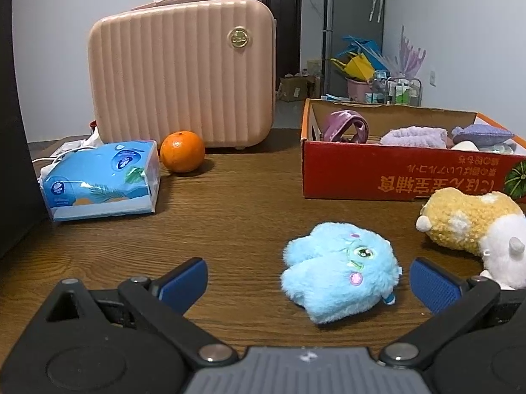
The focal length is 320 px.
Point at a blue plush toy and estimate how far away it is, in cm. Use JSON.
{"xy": [341, 272], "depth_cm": 21.0}
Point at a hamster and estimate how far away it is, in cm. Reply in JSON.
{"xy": [481, 233], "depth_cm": 24.2}
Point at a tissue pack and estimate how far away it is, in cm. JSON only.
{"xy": [98, 180], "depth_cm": 28.8}
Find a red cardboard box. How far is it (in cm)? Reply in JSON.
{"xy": [418, 174], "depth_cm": 35.1}
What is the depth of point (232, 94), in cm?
44.3
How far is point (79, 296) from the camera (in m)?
0.073
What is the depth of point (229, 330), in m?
0.200
